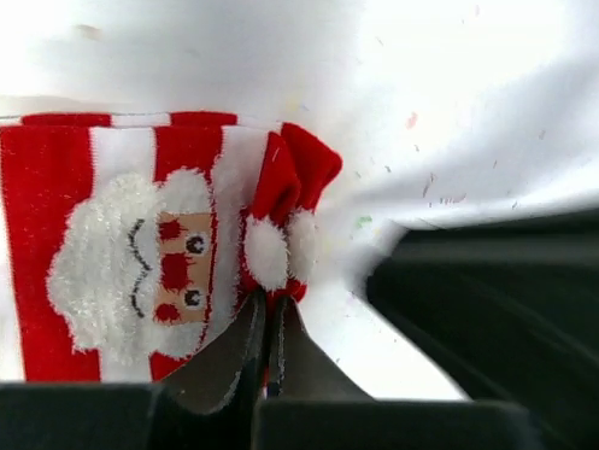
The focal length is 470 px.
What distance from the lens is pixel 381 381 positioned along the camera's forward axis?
20.8 cm

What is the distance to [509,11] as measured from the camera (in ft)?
0.554

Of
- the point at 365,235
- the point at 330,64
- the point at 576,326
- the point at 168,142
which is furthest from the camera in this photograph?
the point at 365,235

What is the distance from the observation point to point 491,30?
0.552 ft

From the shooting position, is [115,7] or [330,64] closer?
[115,7]

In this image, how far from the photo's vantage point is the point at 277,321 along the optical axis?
0.117 meters

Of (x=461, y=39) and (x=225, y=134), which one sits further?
(x=461, y=39)

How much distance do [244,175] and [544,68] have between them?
0.433 feet

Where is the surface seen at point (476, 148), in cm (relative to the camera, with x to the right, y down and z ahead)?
(6.9, -2.9, 18.5)

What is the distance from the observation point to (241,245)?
0.140 m

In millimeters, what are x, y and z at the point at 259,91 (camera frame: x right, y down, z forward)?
(-11, -38, 136)

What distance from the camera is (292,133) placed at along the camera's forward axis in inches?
5.58

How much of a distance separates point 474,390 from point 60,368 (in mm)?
107

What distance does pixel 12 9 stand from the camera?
0.103 meters

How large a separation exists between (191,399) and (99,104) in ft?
0.266

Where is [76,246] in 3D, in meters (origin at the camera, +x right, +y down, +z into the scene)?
(-0.056, 0.005, 0.117)

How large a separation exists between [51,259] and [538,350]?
11.5 centimetres

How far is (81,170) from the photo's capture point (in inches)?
4.47

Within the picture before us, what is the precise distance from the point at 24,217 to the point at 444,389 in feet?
0.666

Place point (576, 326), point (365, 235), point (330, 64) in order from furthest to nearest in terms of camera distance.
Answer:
point (365, 235)
point (330, 64)
point (576, 326)

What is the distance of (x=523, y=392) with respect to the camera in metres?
0.101

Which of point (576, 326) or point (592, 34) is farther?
point (592, 34)
